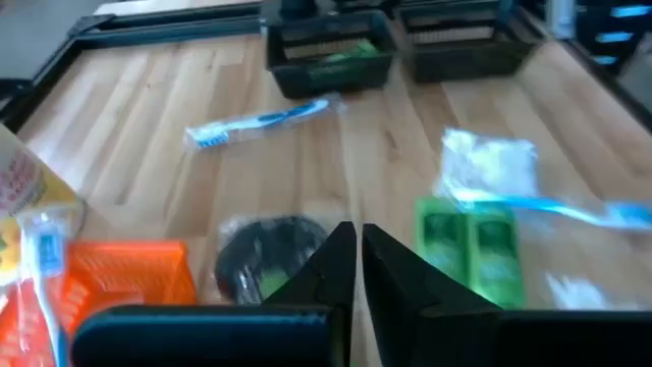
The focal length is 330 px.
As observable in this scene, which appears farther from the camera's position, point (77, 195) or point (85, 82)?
point (85, 82)

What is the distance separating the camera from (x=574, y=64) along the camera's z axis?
0.417 meters

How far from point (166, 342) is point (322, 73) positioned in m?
0.377

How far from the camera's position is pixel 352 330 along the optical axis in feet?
0.780

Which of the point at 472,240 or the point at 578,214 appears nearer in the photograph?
the point at 472,240

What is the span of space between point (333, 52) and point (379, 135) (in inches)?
6.77

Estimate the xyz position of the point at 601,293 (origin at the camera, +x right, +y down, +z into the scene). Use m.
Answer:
(0.191, 0.075, 0.228)

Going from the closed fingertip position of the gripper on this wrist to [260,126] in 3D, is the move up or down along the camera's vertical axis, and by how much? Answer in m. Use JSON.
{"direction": "up", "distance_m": 0.087}

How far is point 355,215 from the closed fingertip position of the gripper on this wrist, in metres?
0.191

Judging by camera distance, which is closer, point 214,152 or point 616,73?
point 214,152

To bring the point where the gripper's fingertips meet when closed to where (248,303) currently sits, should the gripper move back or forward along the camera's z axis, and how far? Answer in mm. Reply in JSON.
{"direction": "forward", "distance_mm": 138}

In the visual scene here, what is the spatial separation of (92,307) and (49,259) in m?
0.060

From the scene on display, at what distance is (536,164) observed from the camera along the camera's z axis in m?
0.320

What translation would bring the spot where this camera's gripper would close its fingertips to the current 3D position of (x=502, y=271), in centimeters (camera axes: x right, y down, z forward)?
(11.4, 4.1, 12.3)

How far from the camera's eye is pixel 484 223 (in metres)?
0.256

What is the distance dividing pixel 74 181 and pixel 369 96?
1.130 feet

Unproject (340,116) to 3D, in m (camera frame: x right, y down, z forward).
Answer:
(0.015, -0.081, 0.386)

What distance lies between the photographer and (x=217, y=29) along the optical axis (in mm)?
531

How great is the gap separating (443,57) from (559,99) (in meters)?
0.142

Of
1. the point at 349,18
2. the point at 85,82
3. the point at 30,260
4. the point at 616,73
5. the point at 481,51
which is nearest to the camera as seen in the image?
the point at 30,260

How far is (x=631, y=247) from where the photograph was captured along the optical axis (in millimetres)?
261

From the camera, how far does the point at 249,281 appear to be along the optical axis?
0.254 metres

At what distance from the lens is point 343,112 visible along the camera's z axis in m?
0.391

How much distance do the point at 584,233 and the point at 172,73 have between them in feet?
1.711

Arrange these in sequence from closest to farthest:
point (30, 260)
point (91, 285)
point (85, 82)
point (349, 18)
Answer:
point (30, 260) < point (91, 285) < point (349, 18) < point (85, 82)

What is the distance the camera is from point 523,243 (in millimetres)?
270

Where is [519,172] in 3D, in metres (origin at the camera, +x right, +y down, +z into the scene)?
(0.167, -0.012, 0.287)
